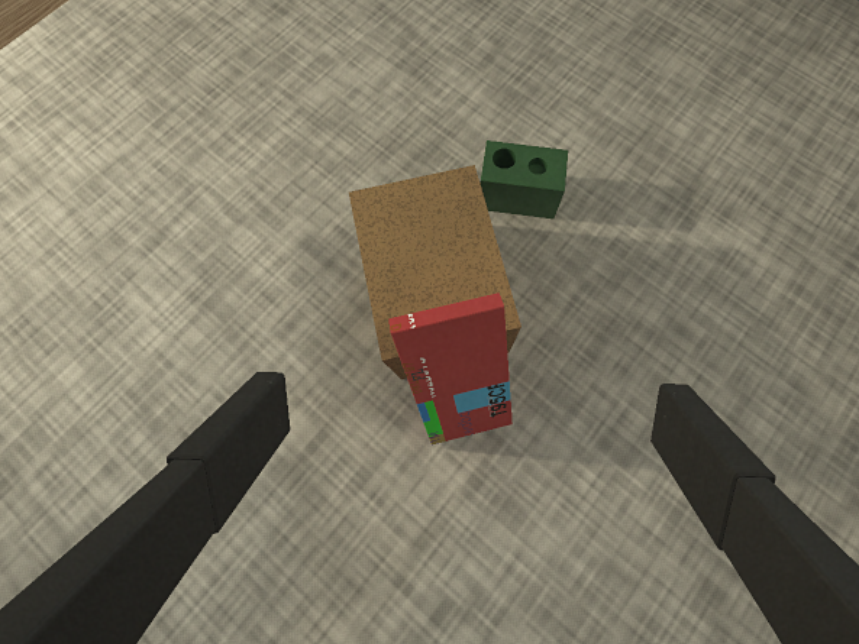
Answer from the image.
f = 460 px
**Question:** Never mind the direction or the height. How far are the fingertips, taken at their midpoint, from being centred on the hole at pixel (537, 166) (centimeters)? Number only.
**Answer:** 18.8

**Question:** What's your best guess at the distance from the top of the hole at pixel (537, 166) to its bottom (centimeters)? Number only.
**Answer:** 0.8

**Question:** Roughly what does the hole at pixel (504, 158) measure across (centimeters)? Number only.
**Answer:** 1.7

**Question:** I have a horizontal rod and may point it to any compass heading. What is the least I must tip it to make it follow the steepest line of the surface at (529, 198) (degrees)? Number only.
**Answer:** 90

